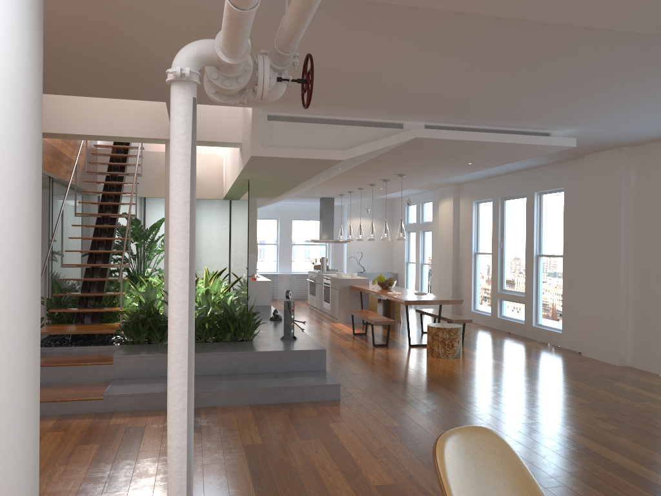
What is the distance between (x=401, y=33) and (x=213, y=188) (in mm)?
7556

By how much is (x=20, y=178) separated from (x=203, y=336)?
172 inches

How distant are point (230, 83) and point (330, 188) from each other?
8245 millimetres

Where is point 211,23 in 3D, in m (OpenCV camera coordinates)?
(-0.68, -1.28, 3.26)

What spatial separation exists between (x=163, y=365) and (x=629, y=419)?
4247 mm

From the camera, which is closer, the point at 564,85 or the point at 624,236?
the point at 564,85

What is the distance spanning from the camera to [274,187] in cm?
819

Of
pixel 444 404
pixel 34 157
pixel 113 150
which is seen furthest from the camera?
pixel 113 150

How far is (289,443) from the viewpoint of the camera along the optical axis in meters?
4.19

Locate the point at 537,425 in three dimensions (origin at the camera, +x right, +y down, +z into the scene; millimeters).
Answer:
(1694, 1451, 4687)

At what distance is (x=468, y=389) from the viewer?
5.83m

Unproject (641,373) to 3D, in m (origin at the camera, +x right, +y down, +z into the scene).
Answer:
(3.63, 1.46, 6.67)

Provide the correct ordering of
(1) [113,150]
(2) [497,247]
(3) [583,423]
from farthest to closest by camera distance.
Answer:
(2) [497,247], (1) [113,150], (3) [583,423]

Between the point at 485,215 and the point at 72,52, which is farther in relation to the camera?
the point at 485,215

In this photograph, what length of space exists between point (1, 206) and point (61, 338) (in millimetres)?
5035

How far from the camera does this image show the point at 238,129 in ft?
20.8

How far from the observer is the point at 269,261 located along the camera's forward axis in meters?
15.4

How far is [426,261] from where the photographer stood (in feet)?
44.6

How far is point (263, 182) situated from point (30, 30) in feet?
17.8

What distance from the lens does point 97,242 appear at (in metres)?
7.53

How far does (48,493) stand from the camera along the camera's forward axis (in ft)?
10.9

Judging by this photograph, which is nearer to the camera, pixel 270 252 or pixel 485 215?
pixel 485 215

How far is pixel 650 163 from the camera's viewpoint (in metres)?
6.78
